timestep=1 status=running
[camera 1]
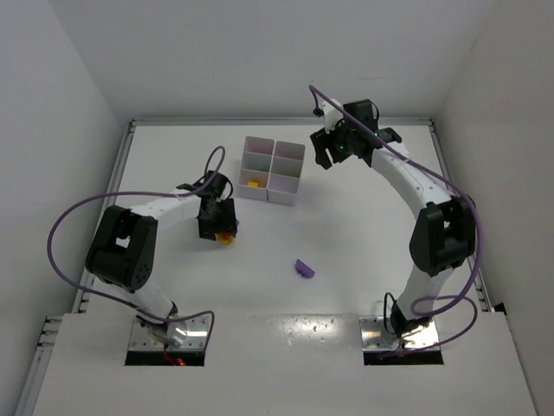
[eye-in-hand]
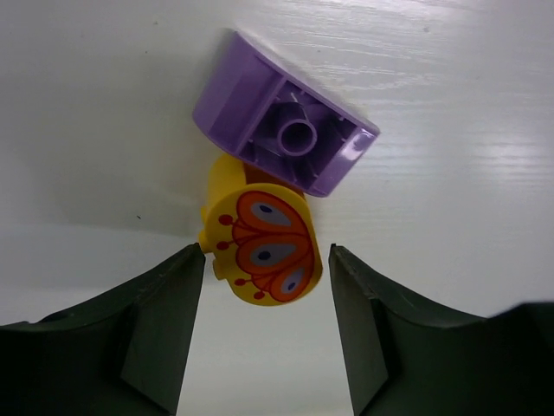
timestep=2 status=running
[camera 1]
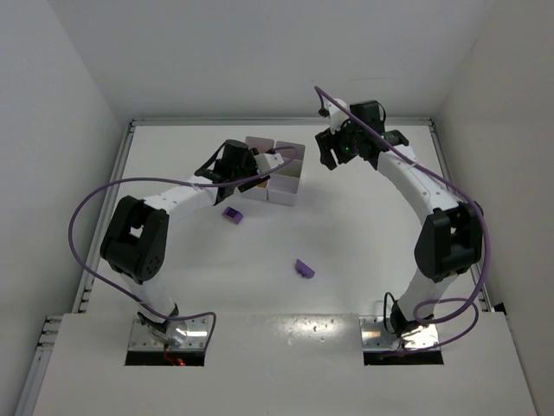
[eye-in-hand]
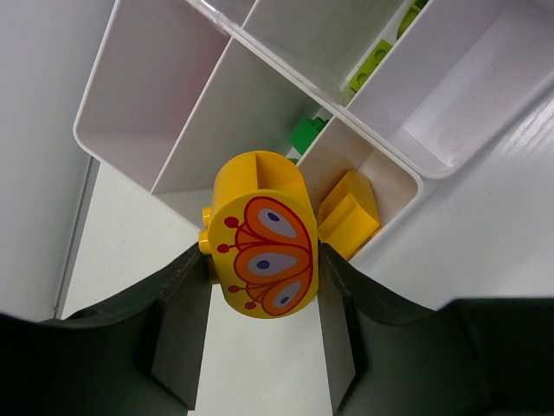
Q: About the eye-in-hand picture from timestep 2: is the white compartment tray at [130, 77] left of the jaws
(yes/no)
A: Yes.
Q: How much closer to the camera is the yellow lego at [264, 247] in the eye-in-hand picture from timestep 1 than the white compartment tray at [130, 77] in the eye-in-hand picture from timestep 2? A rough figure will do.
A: 5 centimetres.
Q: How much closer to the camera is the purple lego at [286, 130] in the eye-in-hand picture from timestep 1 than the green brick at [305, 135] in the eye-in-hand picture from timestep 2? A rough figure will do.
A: 11 centimetres.
